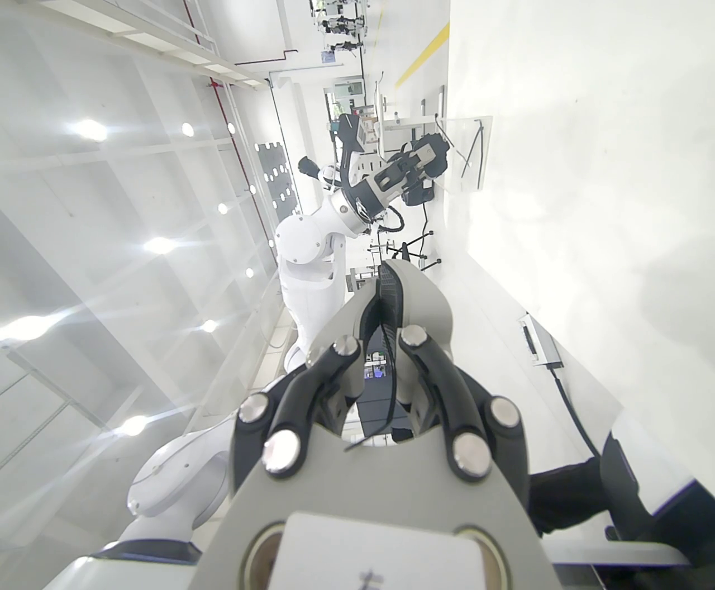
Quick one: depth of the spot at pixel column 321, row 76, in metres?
roughly 6.077 m
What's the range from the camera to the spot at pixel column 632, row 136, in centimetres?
roughly 14.7 cm
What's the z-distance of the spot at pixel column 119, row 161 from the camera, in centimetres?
roughly 395.2 cm
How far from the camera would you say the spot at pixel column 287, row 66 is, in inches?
roughly 236.6 in
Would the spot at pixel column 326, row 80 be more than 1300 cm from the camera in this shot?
no
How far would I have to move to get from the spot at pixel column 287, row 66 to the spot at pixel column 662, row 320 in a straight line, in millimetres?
roughly 8116 mm
